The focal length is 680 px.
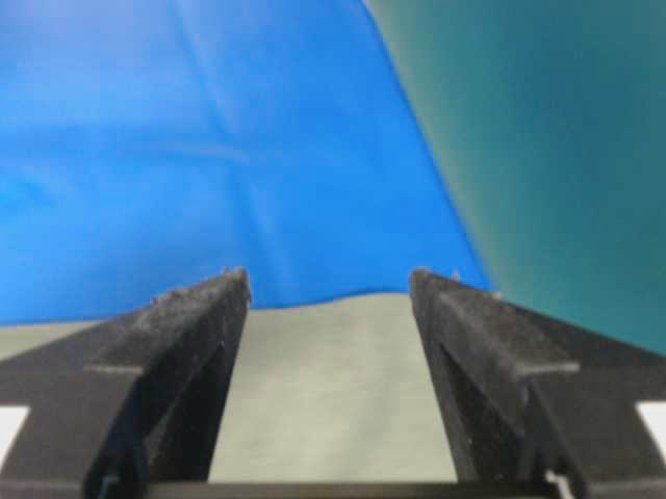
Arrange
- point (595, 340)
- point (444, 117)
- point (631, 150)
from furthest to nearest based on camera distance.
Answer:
1. point (444, 117)
2. point (631, 150)
3. point (595, 340)

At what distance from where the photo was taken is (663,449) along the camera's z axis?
2.82 inches

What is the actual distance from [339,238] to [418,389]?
0.118 metres

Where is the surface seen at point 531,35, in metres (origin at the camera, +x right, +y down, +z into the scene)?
(0.128, -0.141, 0.427)

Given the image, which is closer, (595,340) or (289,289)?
(595,340)

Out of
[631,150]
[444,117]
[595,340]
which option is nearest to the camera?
[595,340]

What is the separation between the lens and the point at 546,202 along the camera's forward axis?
0.443 metres

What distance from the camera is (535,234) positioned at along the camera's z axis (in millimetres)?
457

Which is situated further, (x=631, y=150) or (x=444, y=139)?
(x=444, y=139)

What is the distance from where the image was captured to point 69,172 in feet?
1.494

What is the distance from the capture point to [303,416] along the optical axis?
0.402 m

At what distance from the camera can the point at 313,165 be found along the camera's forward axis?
50.1cm

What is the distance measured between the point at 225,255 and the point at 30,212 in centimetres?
12.7

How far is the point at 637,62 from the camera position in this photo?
35.7 cm

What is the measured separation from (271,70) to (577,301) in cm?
29.1

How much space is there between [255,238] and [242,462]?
5.93 inches

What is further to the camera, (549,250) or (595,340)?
(549,250)

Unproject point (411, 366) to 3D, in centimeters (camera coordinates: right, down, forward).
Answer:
(5.3, 6.9, 43.4)

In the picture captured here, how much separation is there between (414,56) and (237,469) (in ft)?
1.153

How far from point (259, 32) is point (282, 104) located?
0.076m

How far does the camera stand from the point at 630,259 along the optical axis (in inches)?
15.35

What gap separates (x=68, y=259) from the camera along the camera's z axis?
1.391ft

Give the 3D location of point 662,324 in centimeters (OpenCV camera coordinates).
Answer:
(18.6, 3.7, 37.8)
